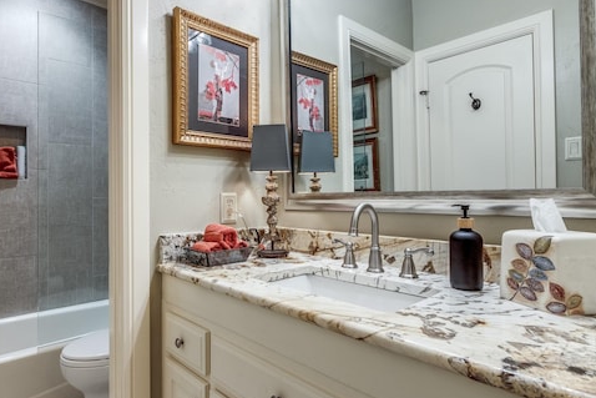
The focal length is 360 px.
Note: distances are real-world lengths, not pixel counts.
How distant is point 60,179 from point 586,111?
2720 millimetres

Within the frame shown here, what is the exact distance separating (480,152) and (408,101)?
11.2 inches

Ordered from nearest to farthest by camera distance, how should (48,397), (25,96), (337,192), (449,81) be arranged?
(449,81), (337,192), (48,397), (25,96)

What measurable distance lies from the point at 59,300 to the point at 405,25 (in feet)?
8.42

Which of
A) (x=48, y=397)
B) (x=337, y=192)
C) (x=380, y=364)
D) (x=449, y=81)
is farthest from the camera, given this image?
(x=48, y=397)

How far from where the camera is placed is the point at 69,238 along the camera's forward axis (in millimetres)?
2355

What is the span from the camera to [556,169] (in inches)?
37.3

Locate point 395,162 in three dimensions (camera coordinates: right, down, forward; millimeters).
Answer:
(329, -125, 1254)

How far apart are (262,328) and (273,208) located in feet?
2.13

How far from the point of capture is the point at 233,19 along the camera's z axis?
4.84ft

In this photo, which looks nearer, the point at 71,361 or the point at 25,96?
the point at 71,361

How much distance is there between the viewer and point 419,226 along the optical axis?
1182mm

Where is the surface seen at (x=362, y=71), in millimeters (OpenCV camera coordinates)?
(229, -467, 1327)

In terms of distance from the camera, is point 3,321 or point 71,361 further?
point 3,321

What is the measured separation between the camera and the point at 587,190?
0.89m

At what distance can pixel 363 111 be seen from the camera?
1.34 metres

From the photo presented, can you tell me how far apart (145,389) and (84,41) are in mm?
2398

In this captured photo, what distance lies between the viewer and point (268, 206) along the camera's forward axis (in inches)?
56.6

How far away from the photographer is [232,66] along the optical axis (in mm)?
1448

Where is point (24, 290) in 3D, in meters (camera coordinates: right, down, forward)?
(-1.79, 0.60, 2.17)

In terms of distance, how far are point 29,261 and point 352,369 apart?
7.90 feet

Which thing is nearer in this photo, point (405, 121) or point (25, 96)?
point (405, 121)

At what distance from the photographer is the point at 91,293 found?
244 cm
